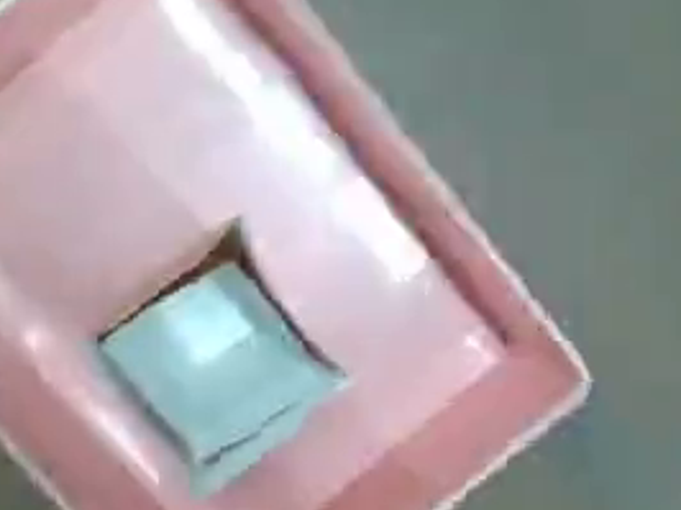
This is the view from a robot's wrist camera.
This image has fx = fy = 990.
Range to point (441, 252)?
[1] 7 inches [2] 13 inches [3] 39 inches [4] 22 inches
Answer:
4
Looking at this photo, what's the depth of the pink tray @ (60, 157)?
[1] 2 inches [2] 5 inches [3] 10 inches [4] 22 inches
Answer:
4
Guess how far point (631, 490) is from the lens.
[1] 15 inches [2] 24 inches
Answer:
2
Point (344, 88) and point (14, 485): which one is nearer to the camera?
[1] point (14, 485) [2] point (344, 88)
Answer:
2
How much distance separates the camera from point (241, 21)?
[1] 22 inches [2] 36 inches
Answer:
1
From this vantage point, how far off is point (344, 344)?
[1] 23 inches [2] 47 inches [3] 99 inches
Answer:
1
Depth of point (403, 298) from the viewer?
[1] 38 inches [2] 23 inches
Answer:
2
